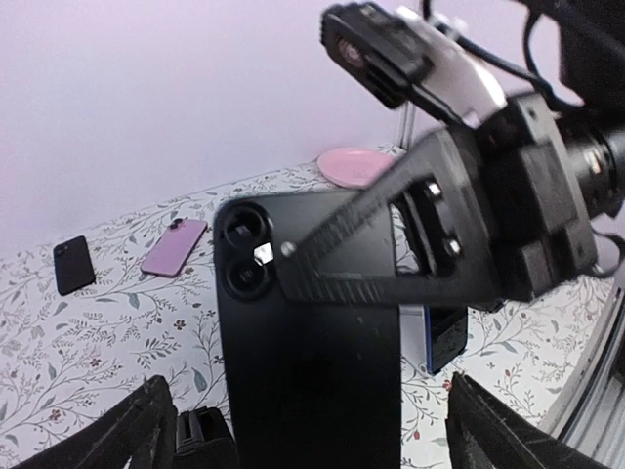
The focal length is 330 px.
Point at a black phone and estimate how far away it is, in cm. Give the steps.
Position in the image: (313, 370)
Edge pixels: (221, 339), (399, 326)
Size in the image = √((399 - 221)² + (339 - 326)²) = 178 px
True size ≈ 7.0 cm
Distance from the camera = focal length × true size / size in the image = 330 × 7.0 / 178 = 13.0 cm
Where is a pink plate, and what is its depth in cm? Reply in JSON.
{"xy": [346, 166], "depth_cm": 78.7}
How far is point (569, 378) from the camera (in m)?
0.33
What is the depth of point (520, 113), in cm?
8.6
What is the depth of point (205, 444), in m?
0.20
